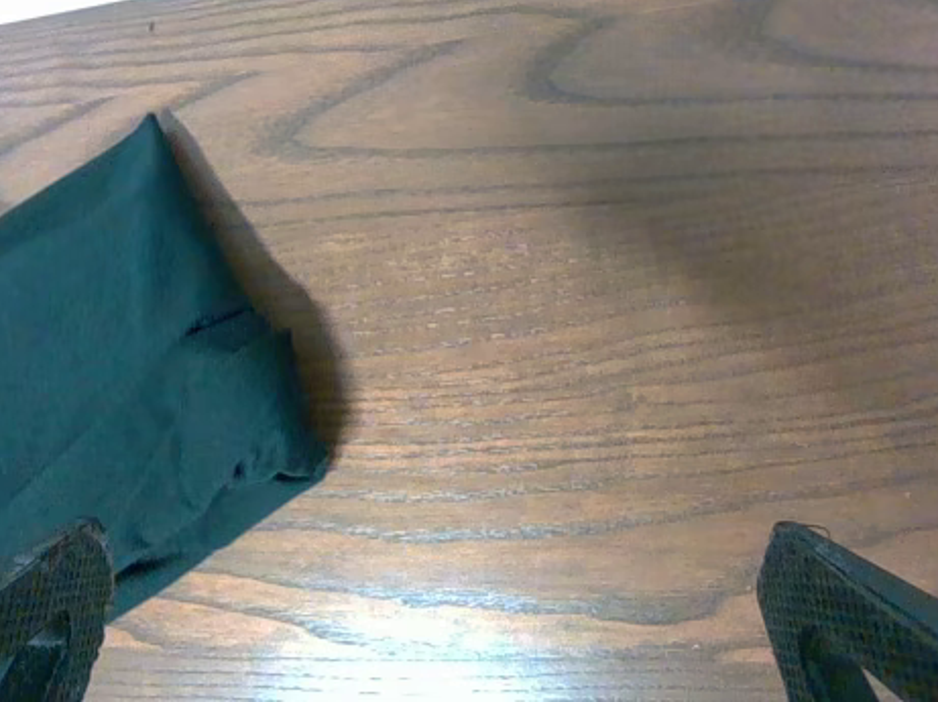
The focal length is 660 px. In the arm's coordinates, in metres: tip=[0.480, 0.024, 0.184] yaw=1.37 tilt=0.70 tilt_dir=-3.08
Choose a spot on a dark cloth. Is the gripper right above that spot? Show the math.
Dark cloth: pixel (70, 385)
Spot straight below the gripper: (533, 524)
Offset right in the image: about -0.222 m
Offset up in the image: about 0.063 m
Image right, in the arm's axes = (cos(yaw), sin(yaw)) = (cos(1.37), sin(1.37)) = (0.199, 0.980)
Image up, in the arm's axes = (-sin(yaw), cos(yaw)) = (-0.980, 0.199)
Move = offset right * image right + offset up * image up = -0.222 * (0.199, 0.980) + 0.063 * (-0.980, 0.199) = (-0.106, -0.205) m
Target = tip + move = (0.480, 0.024) + (-0.106, -0.205) = (0.374, -0.181) m
Length of the move = sqrt((-0.106)^2 + (-0.205)^2) = 0.231 m
Lined up (within 0.02 m)? 0.231 >= 0.02, so no
